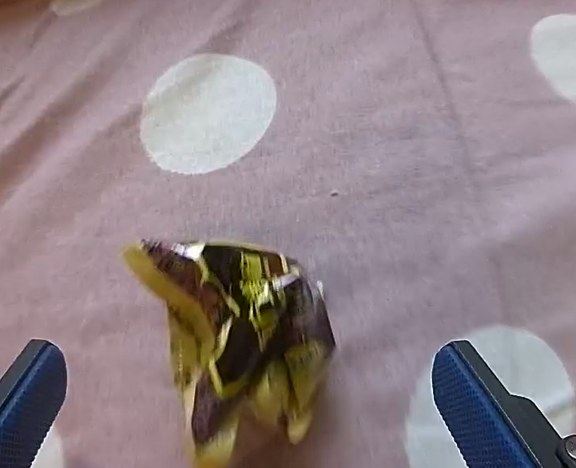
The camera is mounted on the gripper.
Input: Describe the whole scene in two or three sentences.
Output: A crumpled, shiny wrapper in gold and dark brown sits on a pinkish-mauve fabric with large white polka dots. Two dark blue-and-black gripper fingertips are visible at the lower left and lower right edges.
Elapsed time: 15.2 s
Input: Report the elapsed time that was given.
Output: The elapsed time is 15.2 s.
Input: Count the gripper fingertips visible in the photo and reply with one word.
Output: Two
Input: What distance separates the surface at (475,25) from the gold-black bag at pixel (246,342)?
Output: roughly 20.5 cm
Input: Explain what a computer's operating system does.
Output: An operating system manages a computer's hardware and lets other programs run on it.
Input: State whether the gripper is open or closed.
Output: The gripper is open.
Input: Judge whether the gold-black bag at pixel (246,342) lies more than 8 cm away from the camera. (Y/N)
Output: Y
